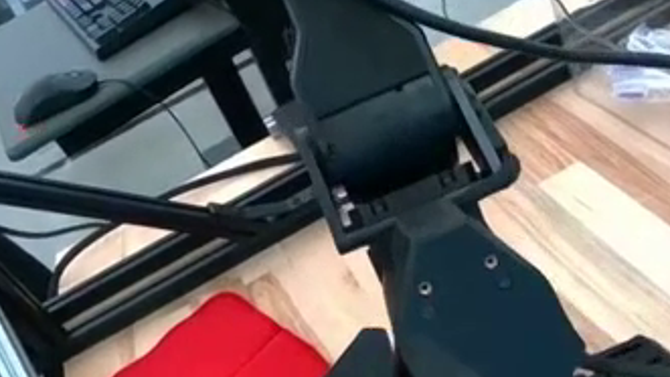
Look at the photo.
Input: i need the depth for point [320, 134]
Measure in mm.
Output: Around 290 mm.
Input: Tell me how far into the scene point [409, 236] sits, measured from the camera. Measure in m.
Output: Roughly 0.235 m from the viewpoint.
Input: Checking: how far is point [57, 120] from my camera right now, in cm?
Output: Around 89.1 cm.
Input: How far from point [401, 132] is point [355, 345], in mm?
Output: Looks like 197 mm.
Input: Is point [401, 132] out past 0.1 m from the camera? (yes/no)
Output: yes
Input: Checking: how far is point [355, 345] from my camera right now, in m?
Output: I'd say 0.098 m.
